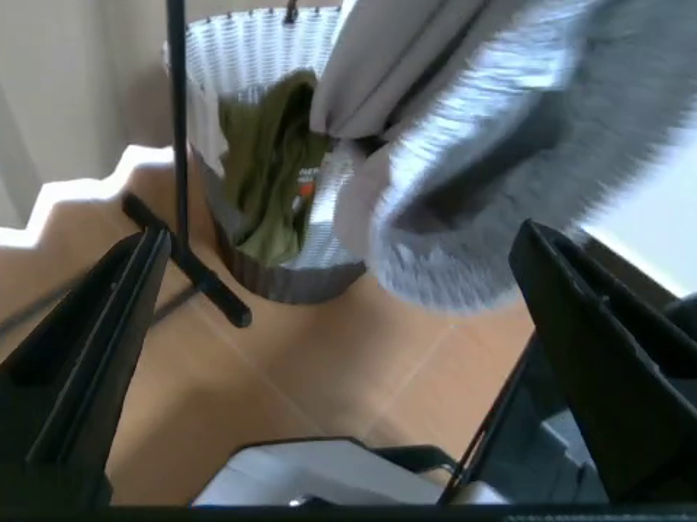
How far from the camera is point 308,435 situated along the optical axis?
839 mm

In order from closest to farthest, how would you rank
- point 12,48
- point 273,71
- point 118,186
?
point 12,48
point 273,71
point 118,186

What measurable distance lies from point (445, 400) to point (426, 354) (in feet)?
0.32

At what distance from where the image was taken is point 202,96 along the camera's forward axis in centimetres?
60.4

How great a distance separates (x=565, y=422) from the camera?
1.450 feet

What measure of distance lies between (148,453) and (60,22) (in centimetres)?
69.6

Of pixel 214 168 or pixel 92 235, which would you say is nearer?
pixel 214 168

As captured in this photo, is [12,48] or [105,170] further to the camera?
[105,170]

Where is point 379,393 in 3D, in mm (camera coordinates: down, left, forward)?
(254, -55, 921)

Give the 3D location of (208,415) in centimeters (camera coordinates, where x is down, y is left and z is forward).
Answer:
(26.9, 24.7, 80.7)

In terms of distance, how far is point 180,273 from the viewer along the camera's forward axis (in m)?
0.93

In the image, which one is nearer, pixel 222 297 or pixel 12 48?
pixel 12 48

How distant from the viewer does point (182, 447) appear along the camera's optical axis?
2.524ft

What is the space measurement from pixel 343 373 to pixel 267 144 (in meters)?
0.52

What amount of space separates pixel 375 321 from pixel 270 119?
22.14 inches

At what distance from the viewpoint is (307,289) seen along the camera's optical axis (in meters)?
0.91

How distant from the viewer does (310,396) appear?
0.87 metres

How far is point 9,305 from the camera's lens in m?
0.81

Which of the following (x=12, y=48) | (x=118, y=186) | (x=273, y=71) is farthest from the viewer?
(x=118, y=186)

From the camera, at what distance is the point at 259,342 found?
0.90 metres

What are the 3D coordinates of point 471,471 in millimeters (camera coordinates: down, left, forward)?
(178, -101, 411)

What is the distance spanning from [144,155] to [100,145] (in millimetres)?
116

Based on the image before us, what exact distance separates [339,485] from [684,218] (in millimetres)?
991
